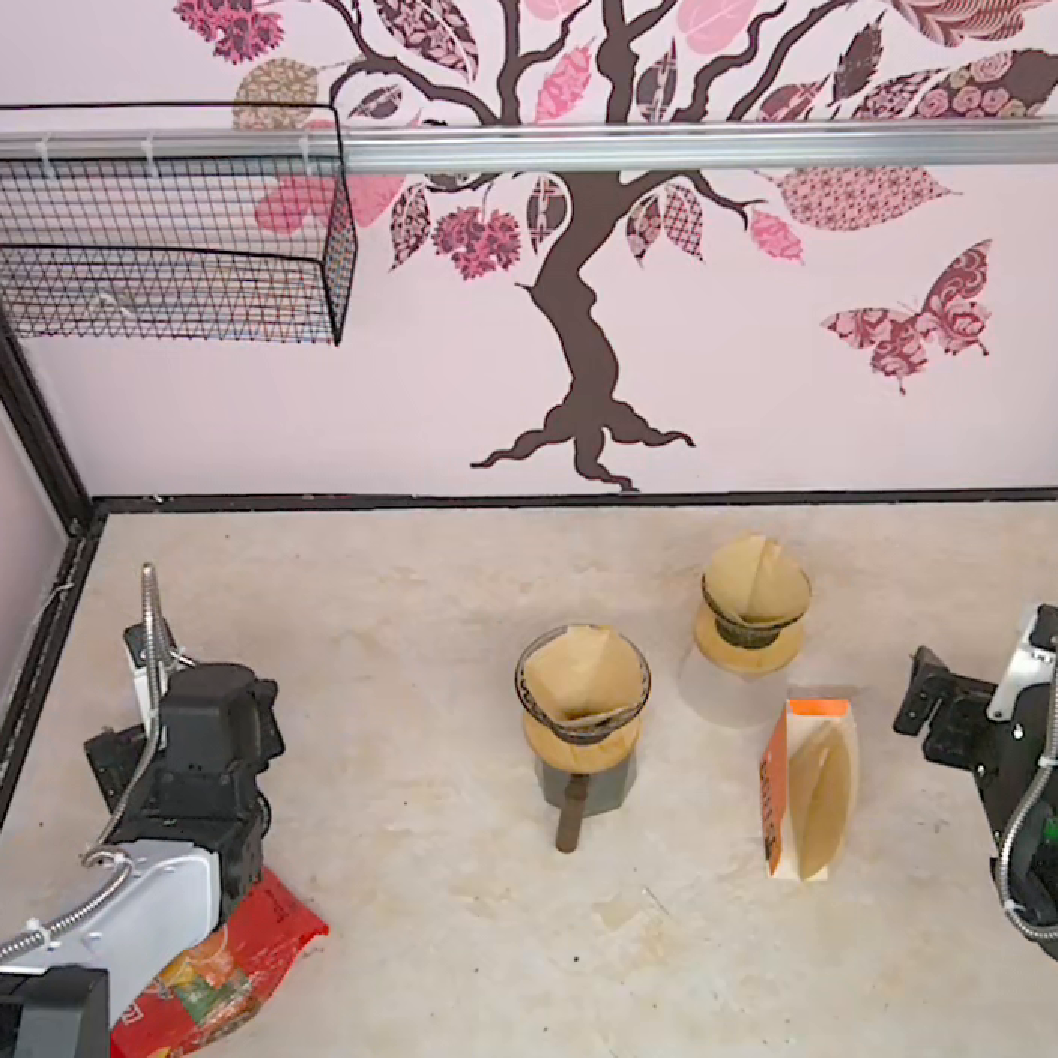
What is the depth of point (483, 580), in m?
1.17
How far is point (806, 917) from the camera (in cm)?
93.1
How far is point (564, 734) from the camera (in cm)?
90.7
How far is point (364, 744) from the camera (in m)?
1.04
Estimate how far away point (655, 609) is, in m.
1.15
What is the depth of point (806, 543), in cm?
119.6
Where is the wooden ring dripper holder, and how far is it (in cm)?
(583, 759), 89.5 cm
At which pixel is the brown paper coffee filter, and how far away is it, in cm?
(582, 671), 90.7 cm
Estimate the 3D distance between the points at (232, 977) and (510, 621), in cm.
44.6
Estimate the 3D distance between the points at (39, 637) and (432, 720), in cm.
45.8
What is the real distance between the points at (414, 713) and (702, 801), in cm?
28.8
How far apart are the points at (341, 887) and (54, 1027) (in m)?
0.50
